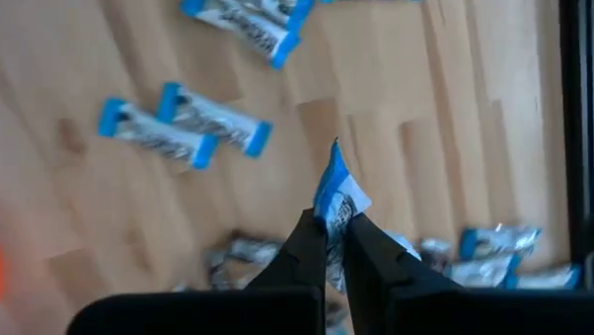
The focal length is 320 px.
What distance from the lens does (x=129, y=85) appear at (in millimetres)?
279

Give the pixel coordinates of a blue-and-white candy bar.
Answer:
(334, 190)

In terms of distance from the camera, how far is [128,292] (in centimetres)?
32.1

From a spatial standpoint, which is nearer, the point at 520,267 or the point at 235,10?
the point at 235,10

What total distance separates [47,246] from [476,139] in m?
0.43

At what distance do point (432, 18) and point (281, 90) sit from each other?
6.11 inches

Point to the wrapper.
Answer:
[332, 170]

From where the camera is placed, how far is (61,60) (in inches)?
10.59

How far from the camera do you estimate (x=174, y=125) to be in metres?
0.28

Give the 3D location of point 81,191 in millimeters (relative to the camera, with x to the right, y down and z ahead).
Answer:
(-194, 21, 294)

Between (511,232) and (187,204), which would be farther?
(511,232)

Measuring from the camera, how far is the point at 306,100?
0.30 meters

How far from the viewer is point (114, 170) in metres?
0.29

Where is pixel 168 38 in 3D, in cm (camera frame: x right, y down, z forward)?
(-10.8, -10.8, 27.4)

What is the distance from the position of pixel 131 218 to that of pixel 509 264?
40.4cm

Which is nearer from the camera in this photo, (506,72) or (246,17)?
(246,17)

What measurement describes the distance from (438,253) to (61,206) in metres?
0.38

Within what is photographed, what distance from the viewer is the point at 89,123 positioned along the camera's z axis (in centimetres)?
28.2

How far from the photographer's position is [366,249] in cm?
7.5
